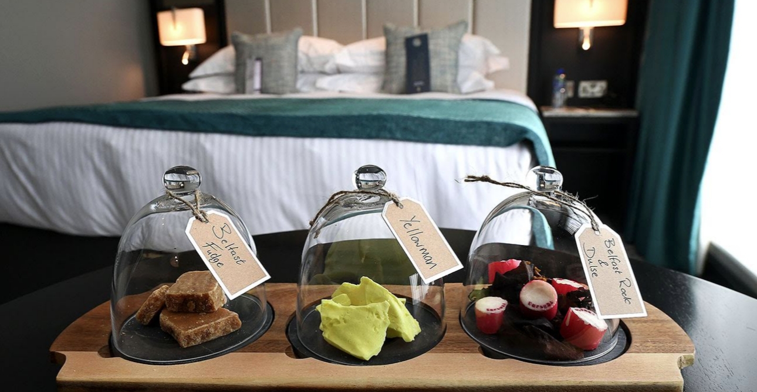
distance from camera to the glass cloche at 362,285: 58.5 cm
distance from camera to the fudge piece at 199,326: 58.0 cm
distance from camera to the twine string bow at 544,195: 59.3 cm
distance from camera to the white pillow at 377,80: 232.6 cm
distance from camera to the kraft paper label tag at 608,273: 55.1 cm
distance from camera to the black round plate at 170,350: 57.4 cm
